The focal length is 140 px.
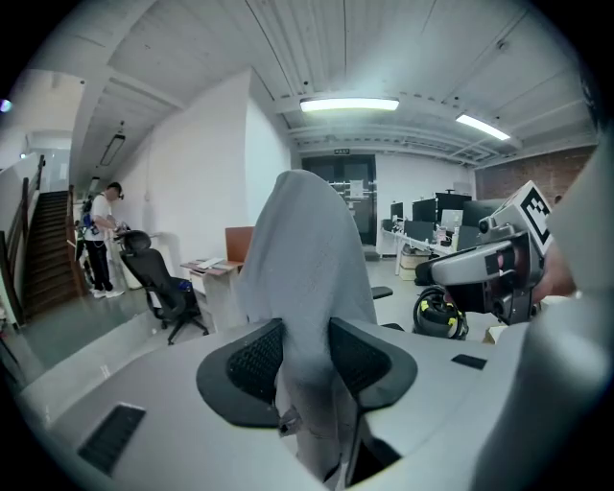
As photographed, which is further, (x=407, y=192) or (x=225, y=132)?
(x=407, y=192)

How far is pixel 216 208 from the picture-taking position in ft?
4.30

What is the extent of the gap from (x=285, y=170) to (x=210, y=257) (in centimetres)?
175.8

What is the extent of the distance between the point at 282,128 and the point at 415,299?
337.6 centimetres

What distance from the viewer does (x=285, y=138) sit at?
87.08 inches

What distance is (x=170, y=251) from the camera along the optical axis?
5.202 feet

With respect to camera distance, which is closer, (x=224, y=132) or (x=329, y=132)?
(x=224, y=132)

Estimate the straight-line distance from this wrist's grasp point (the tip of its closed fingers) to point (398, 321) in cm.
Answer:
173.8

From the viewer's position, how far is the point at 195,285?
3.377ft

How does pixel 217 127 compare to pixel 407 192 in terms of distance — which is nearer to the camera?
pixel 217 127

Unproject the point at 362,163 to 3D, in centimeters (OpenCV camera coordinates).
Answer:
(145.0, -218.6, 331.8)

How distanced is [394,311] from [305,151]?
369.4 cm

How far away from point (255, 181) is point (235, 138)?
48.2 cm

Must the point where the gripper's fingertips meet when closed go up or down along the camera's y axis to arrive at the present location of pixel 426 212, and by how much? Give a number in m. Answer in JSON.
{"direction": "up", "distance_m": 0.511}

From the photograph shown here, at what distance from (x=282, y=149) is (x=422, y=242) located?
8.061ft

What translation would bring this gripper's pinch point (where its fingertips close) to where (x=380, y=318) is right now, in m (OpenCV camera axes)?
(0.816, 0.738, 1.308)

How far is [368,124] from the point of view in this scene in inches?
79.71

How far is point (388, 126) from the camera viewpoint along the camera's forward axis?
1.96 metres

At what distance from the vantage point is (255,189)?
4.520 ft

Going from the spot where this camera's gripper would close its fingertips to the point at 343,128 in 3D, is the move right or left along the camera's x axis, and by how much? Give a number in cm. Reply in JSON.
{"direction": "right", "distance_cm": 70.9}

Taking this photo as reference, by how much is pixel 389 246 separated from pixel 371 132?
8.839 ft

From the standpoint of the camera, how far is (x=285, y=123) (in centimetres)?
217.6

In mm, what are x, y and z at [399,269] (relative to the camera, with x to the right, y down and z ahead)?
(1749, 417, 2433)

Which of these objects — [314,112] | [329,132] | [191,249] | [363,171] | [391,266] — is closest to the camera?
[191,249]

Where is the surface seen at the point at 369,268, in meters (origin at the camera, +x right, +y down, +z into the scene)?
(1.338, 0.448, 2.891)

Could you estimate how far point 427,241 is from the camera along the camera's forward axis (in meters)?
1.44

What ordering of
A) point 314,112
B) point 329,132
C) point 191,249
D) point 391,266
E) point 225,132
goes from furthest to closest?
point 391,266
point 329,132
point 314,112
point 191,249
point 225,132
